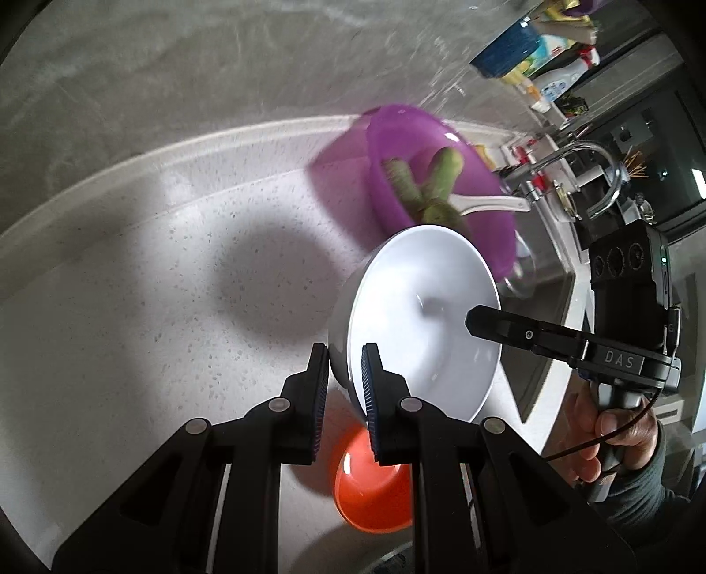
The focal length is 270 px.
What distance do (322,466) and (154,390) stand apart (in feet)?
0.47

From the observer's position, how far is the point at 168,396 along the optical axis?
0.15 meters

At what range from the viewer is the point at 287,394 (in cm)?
8.4

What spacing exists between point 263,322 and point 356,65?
0.21 m

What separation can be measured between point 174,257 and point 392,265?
6.46 inches

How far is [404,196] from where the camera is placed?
24.9cm

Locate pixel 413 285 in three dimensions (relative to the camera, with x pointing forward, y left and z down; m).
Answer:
(0.152, -0.037, -0.003)

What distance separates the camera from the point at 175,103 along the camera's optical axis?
4.33 inches

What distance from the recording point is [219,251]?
199mm

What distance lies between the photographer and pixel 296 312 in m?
0.21

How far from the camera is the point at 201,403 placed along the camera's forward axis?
0.530 ft

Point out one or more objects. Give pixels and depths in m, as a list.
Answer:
- counter (146, 283): 0.164 m
- white bowl (424, 318): 0.158 m
- orange bowl (375, 486): 0.198 m

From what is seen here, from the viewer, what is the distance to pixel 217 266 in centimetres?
19.5

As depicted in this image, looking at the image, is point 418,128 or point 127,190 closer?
point 127,190

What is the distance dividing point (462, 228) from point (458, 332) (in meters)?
0.13

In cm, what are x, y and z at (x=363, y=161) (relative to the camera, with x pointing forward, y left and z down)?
(30.7, -1.8, -15.7)

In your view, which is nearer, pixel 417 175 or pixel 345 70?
pixel 345 70

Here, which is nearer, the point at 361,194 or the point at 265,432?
the point at 265,432
